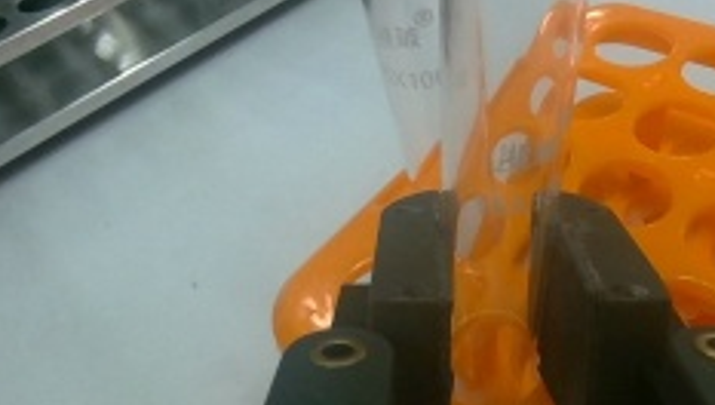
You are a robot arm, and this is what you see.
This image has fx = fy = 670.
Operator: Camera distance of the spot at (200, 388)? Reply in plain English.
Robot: Looking through the camera, the spot at (200, 388) is about 17.4 centimeters away.
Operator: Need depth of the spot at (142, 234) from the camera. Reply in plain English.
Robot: Measured from the camera, the spot at (142, 234) is 22.0 centimeters away.
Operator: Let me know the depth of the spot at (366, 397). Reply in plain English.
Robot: The distance from the camera to the spot at (366, 397) is 6.5 centimeters.
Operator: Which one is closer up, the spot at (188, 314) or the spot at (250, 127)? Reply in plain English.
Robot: Checking the spot at (188, 314) against the spot at (250, 127), the one with less depth is the spot at (188, 314).
